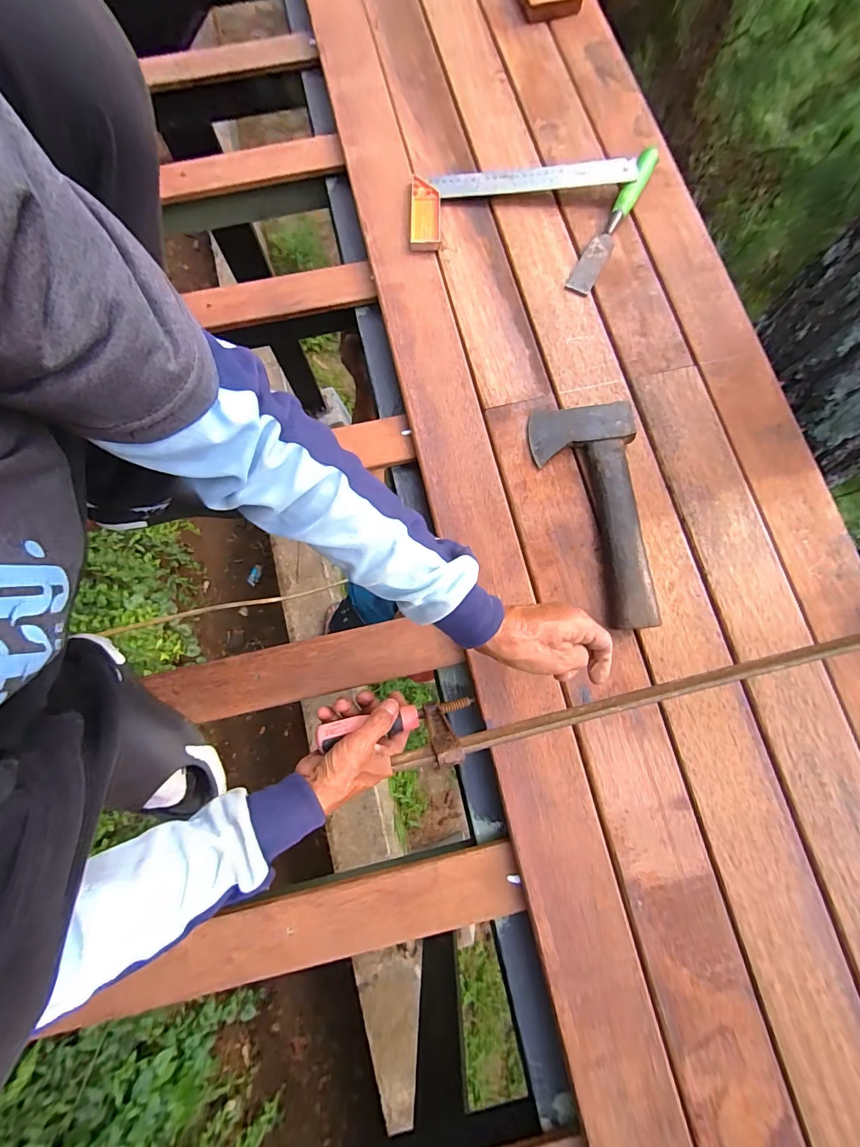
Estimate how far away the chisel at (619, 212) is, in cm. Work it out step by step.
Edge pixels: (655, 146), (574, 294)
Physical size ≈ 22.4 cm
Size in the image = √((655 − 574)² + (294 − 146)²) = 169 px
Focal length ≈ 420 px
Distance = focal length × physical size ÷ size in the image = 420 × 22.4 ÷ 169 = 55.7 cm
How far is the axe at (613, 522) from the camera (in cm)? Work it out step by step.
Edge pixels: (585, 406), (613, 629)
Physical size ≈ 25.2 cm
Size in the image = √((613 − 585)² + (629 − 406)²) = 225 px
Distance = focal length × physical size ÷ size in the image = 420 × 25.2 ÷ 225 = 47.0 cm
